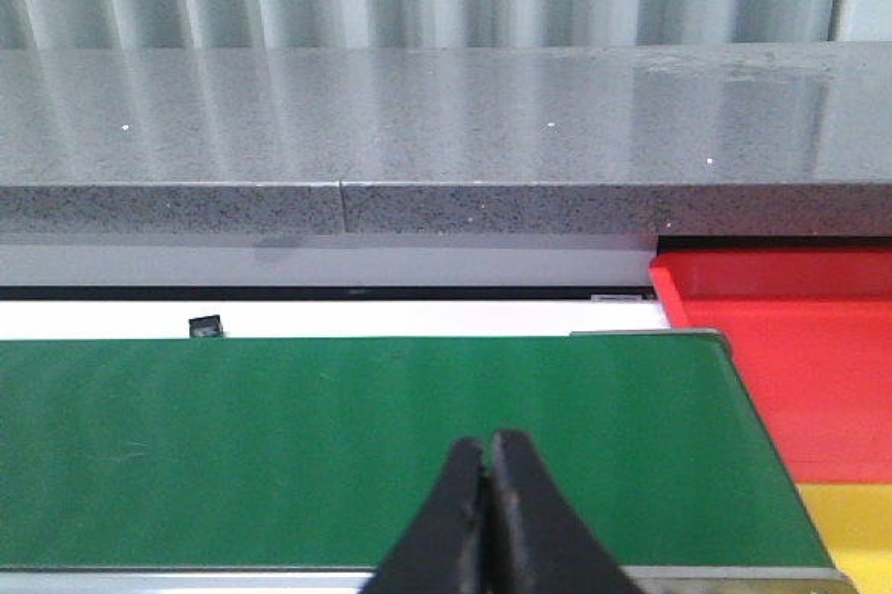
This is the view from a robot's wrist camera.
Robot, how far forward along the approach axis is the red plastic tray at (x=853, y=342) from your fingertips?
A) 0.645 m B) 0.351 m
B)
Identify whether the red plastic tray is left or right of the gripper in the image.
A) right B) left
A)
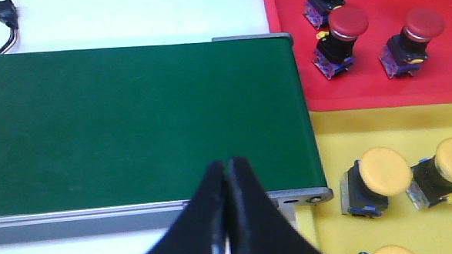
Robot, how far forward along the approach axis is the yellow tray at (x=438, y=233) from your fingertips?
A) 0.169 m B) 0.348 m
A)
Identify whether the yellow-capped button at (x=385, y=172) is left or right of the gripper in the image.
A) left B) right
B)
